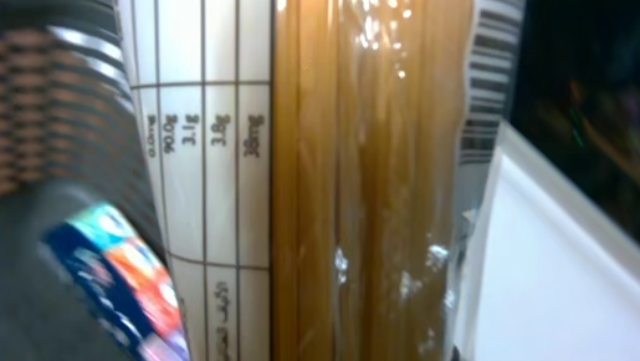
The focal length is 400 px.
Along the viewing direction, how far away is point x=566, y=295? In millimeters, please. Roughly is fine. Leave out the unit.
406

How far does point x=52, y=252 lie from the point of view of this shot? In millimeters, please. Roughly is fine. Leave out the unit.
410

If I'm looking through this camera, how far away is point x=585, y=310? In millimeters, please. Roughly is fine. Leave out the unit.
402

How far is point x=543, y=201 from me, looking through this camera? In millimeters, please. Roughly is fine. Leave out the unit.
393

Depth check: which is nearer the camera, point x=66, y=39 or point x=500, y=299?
point x=66, y=39

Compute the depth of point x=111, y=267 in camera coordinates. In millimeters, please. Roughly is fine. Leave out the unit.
415

